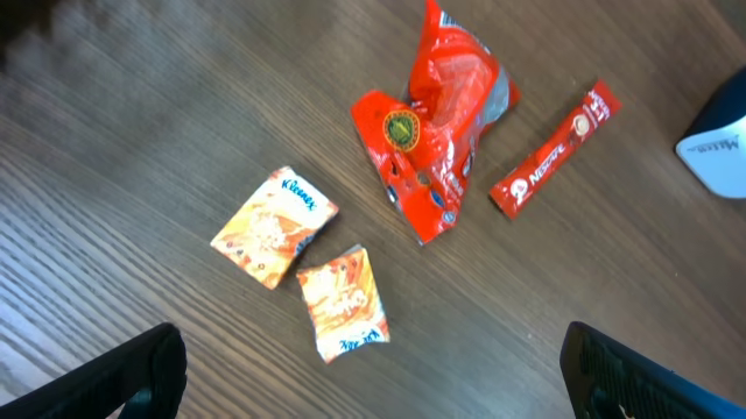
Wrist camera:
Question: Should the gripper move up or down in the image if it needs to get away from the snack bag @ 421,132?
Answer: down

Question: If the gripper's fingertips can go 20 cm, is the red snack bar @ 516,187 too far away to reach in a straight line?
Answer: yes

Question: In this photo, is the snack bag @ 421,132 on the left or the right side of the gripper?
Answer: right

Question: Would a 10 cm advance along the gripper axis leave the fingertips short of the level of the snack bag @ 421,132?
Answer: yes

